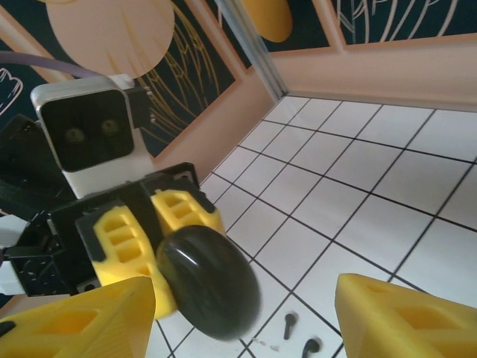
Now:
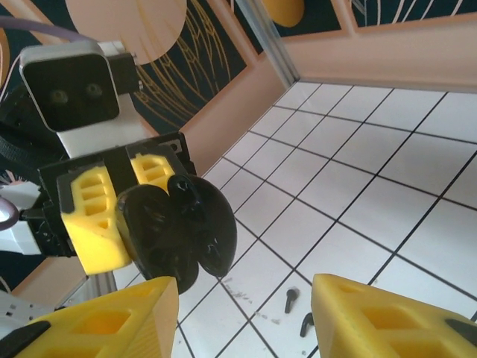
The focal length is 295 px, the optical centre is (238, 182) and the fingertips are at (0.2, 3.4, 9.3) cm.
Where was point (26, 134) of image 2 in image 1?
[20, 170]
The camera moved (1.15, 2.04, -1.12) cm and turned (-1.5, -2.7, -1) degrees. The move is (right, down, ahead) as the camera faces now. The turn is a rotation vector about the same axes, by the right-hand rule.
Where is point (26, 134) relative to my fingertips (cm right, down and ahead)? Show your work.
In image 1: (20, 170)
Lens distortion: small
With the camera's turn undone = (20, 170) rotated by (1.5, 2.7, 1) degrees = (41, 159)
Shift in y = 159 - 134 = 25 px
Pixels from centre = 159 - 182 = -23 px
Depth = (focal length * move down - pixels from centre * move ahead) / shift = (295 * 2.04 - (-23) * (-1.12)) / 25 = (601.8 - 25.76) / 25 = 576.04 / 25 = 23.0 cm
Right of the camera ≈ -16.7 cm
Down from the camera ≈ -3.7 cm
From the fingertips = (right, down, depth) - fingertips = (-16.7, -3.7, 23.0) - (0.2, 3.4, 9.3) = (-16.9, -7.1, 13.7) cm
Between the fingers? no
